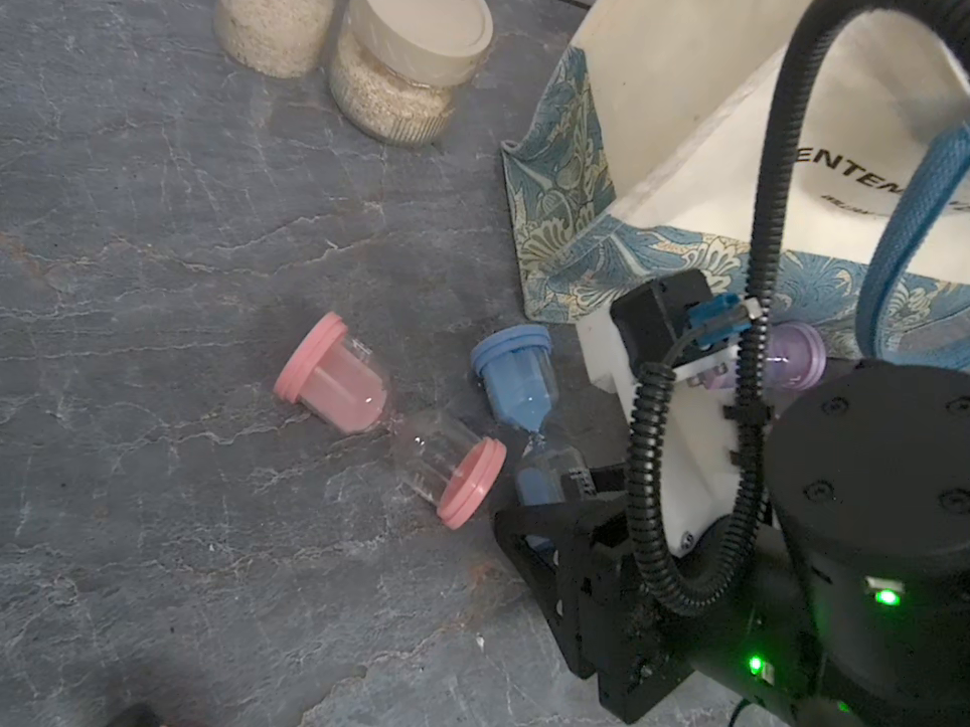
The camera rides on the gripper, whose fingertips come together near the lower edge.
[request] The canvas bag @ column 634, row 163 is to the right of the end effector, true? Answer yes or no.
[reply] Yes
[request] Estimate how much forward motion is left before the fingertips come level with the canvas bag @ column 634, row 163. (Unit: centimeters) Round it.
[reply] Close to 27 cm.
